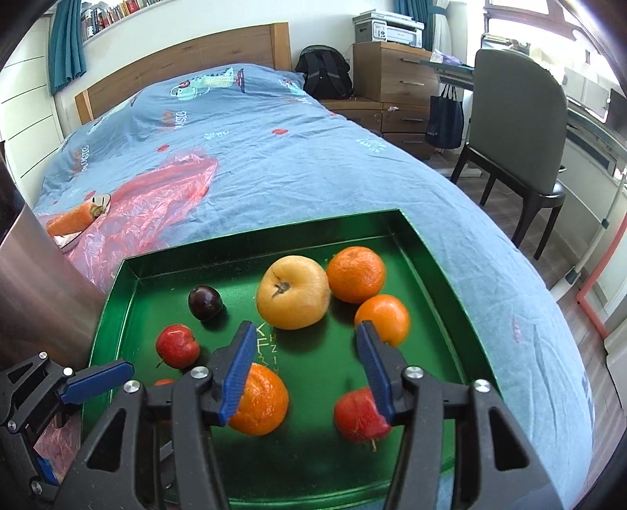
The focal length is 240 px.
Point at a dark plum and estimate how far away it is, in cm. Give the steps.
Pixel: (205, 303)
Edge pixels: (194, 288), (215, 317)
Apparent size = sqrt((215 - 194)**2 + (317 - 288)**2) = 36 px
Real size ~ 2.8 cm
Distance = focal length * real size / apparent size = 240 * 2.8 / 36 = 18.7 cm
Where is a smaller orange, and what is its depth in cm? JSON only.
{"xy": [383, 319], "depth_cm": 14.3}
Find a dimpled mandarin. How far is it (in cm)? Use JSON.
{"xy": [356, 274], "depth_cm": 16.8}
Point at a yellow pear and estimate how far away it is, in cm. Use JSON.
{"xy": [293, 291], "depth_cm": 15.4}
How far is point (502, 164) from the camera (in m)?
0.589
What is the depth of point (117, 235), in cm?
24.0
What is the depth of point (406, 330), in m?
0.141
